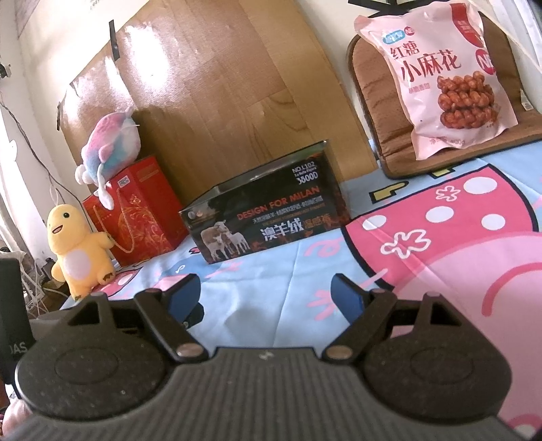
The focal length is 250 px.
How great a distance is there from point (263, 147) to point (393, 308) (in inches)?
17.18

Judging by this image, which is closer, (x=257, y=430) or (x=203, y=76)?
(x=257, y=430)

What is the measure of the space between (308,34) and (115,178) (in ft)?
1.518

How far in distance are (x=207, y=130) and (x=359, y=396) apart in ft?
1.674

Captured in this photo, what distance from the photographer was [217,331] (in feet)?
0.665

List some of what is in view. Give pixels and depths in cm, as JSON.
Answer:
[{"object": "snack bag", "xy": [437, 78], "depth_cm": 24.7}]

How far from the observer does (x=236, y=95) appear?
0.430 metres

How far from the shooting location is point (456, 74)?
0.754ft

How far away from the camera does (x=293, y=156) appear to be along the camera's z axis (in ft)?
1.235

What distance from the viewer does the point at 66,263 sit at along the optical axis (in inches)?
17.33

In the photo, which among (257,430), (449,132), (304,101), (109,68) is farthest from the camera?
(109,68)

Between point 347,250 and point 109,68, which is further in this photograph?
point 109,68

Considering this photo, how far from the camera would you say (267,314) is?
19.7 centimetres

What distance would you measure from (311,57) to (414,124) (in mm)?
202

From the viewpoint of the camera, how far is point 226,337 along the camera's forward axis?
0.629 ft

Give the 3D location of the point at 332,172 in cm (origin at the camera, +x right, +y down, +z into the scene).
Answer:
(7.0, -4.9, 25.7)

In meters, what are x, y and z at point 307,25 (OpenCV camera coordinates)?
(0.070, -0.328, 0.332)

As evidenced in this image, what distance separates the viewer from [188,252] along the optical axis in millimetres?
432
